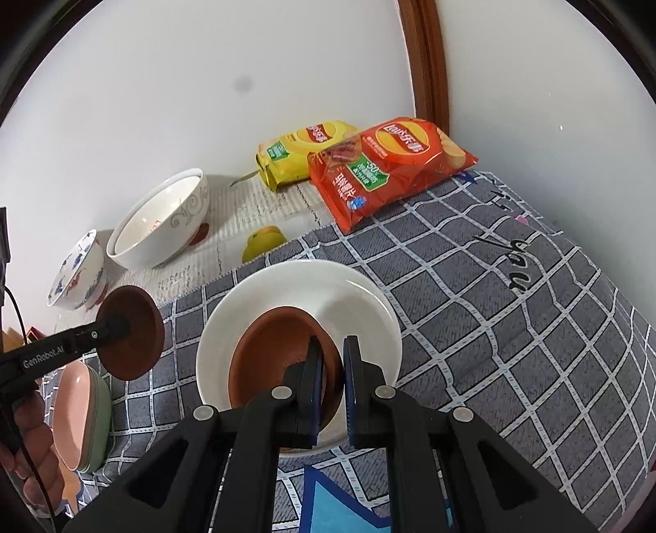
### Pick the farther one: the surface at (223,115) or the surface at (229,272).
Farther: the surface at (223,115)

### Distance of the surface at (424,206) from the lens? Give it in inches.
About 10.2 in.

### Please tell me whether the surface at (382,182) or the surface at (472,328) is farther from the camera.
The surface at (382,182) is more distant.

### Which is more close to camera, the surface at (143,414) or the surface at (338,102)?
The surface at (143,414) sits closer.

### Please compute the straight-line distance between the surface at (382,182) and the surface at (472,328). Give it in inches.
About 6.4 in apart.

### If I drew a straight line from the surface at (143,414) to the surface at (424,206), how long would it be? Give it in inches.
Somewhere around 14.7 in.

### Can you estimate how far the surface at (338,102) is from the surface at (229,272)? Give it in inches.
Looks like 14.5 in.

